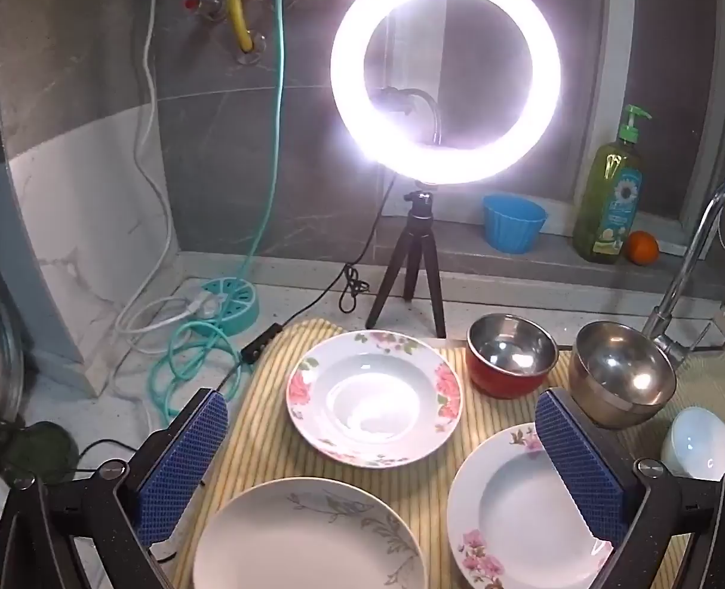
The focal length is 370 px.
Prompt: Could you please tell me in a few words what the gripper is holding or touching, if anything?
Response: Nothing, it's empty

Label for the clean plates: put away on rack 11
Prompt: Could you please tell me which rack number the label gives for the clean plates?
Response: The label gives rack 11 for the clean plates.

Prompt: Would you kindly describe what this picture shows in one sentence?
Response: An open gripper faces a counter where floral plates and metal bowls sit on a striped yellow mat, with a lit ring light on a tripod behind them.

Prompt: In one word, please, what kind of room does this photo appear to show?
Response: Kitchen

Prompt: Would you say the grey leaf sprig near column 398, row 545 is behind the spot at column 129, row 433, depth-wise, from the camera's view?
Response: no

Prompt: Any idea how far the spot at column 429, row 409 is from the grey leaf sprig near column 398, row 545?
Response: 15.1 cm

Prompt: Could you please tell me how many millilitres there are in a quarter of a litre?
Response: 250 millilitres

